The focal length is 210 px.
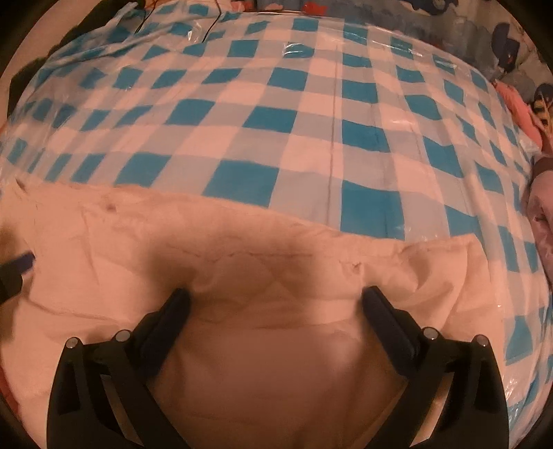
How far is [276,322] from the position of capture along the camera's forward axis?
0.358ft

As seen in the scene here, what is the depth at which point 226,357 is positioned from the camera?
9.9 centimetres

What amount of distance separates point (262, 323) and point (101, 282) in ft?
0.384

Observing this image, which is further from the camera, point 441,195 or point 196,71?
point 196,71

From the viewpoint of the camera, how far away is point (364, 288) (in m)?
0.108

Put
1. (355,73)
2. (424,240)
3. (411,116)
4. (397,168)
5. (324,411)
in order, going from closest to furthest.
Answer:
(324,411)
(424,240)
(397,168)
(411,116)
(355,73)

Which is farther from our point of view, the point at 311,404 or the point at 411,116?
the point at 411,116

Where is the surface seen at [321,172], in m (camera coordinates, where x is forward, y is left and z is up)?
(0.186, -0.040, 0.054)

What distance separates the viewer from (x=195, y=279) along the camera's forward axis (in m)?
0.120

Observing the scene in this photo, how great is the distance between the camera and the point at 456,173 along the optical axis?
0.188 meters

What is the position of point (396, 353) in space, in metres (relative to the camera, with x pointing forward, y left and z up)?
(0.066, -0.048, -0.049)

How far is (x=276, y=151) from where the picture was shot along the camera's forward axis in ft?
0.658

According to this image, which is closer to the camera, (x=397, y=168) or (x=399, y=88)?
(x=397, y=168)

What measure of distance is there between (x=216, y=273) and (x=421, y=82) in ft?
1.520

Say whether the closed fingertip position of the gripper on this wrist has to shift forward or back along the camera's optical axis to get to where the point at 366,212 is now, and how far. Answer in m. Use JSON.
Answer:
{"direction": "forward", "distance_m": 0.035}

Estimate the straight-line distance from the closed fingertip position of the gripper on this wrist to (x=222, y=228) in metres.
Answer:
0.053

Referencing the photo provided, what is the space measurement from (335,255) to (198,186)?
0.129m

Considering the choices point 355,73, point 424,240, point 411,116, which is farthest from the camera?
point 355,73

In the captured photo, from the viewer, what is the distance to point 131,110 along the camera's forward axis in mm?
255

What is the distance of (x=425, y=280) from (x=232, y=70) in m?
0.404

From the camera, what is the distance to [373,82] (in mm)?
268

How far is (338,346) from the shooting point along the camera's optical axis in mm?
101

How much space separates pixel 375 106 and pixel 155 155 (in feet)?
0.981

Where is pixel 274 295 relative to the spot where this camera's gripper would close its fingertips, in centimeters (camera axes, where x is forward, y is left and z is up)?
(-1.4, 0.3, 0.1)

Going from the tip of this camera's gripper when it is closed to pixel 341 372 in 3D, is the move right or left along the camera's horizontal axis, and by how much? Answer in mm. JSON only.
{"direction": "right", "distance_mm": 34}

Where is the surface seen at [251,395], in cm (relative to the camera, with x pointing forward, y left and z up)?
(8.8, 1.4, -8.7)

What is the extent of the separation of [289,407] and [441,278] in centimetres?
11.9
